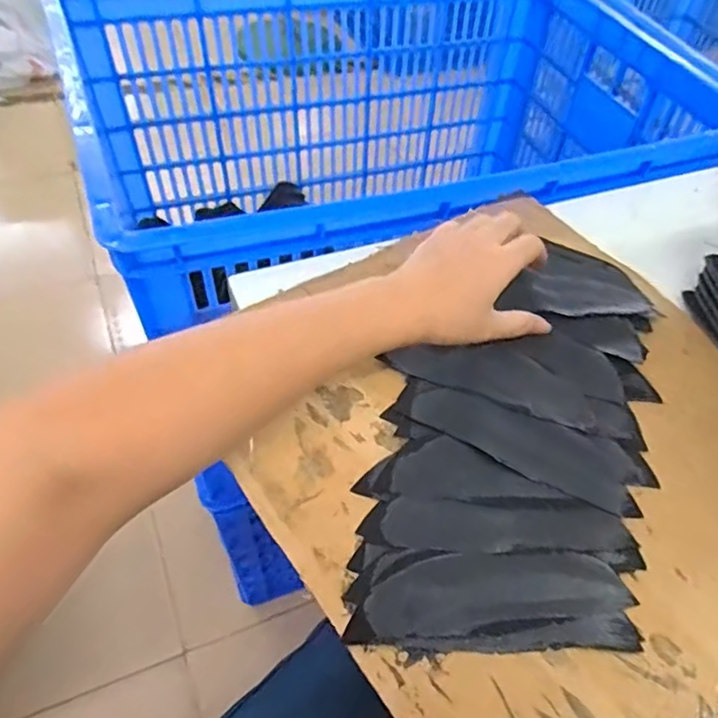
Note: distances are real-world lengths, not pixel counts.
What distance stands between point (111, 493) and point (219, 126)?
2.365 ft

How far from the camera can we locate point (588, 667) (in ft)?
0.91

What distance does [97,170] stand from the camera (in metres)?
0.51

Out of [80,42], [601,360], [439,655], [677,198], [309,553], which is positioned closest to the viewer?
[439,655]

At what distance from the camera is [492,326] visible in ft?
1.26

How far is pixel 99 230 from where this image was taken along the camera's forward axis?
0.44 metres

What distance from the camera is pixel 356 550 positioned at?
12.39 inches

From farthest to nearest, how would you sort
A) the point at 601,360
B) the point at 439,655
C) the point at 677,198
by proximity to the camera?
the point at 677,198, the point at 601,360, the point at 439,655

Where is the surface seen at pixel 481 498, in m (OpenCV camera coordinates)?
(0.072, 0.082, 0.330)

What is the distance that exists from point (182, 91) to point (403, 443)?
65.7 cm

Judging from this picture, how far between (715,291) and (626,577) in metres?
0.25

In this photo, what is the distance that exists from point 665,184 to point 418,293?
0.36 meters

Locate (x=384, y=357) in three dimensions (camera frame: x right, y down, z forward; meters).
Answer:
(0.018, 0.000, 0.398)

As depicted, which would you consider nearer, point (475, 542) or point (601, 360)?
point (475, 542)

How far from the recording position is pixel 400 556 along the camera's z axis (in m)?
0.31

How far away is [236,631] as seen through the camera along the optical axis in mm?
1015

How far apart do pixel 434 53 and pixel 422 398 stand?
0.71 meters

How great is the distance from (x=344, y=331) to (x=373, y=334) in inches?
0.83

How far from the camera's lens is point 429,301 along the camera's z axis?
0.36 meters

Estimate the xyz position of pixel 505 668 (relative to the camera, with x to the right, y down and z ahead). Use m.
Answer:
(0.073, 0.155, 0.275)

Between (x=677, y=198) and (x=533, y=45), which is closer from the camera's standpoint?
(x=677, y=198)

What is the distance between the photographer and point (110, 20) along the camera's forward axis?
2.402ft

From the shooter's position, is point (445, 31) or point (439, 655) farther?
point (445, 31)
